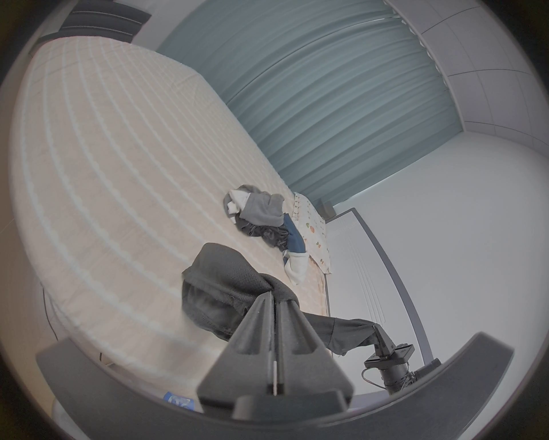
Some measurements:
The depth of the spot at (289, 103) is 128.7 cm.
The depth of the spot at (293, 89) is 120.5 cm.
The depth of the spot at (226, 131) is 82.3 cm.
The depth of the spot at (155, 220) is 27.4 cm.
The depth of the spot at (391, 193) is 120.0 cm.
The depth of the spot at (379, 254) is 80.9 cm.
